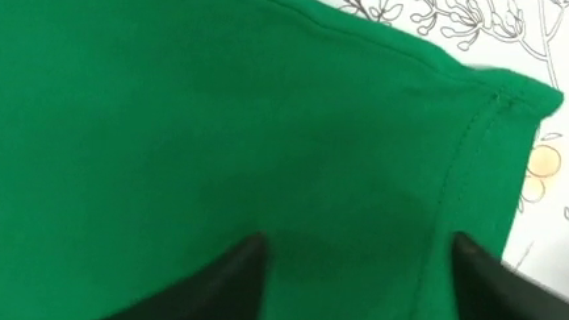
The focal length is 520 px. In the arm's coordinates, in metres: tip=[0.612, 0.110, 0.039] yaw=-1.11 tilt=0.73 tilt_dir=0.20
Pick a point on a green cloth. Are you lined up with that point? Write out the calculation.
Green cloth: at (149, 106)
Going straight down, the gripper lands at: (347, 231)
Gap right in the image ~ -0.056 m
Gap up in the image ~ 0.039 m
Image right, in the arm's axes = (cos(yaw), sin(yaw)) = (cos(-1.11), sin(-1.11)) = (0.445, -0.896)
Image up, in the arm's axes = (-sin(yaw), cos(yaw)) = (0.896, 0.445)
Move = gap right * image right + gap up * image up = -0.056 * (0.445, -0.896) + 0.039 * (0.896, 0.445) = (0.010, 0.068) m
Goal = tip + move = (0.612, 0.110) + (0.010, 0.068) = (0.622, 0.178) m
Length of the move = sqrt(0.010**2 + 0.068**2) = 0.069 m
Lined up (within 0.02 m)? 0.069 >= 0.02, so no
